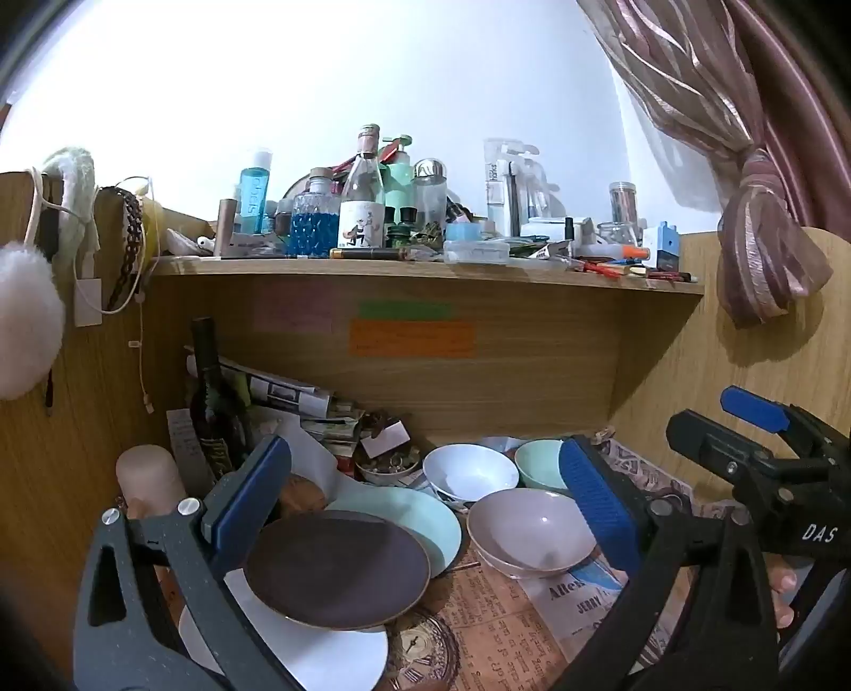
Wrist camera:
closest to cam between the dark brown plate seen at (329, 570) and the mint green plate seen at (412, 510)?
The dark brown plate
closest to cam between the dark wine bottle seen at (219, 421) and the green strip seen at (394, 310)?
The dark wine bottle
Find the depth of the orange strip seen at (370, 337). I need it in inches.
Approximately 20.9 inches
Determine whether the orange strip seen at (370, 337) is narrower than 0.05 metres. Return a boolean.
False
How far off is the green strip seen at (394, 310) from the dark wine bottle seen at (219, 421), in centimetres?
Approximately 31.9 centimetres
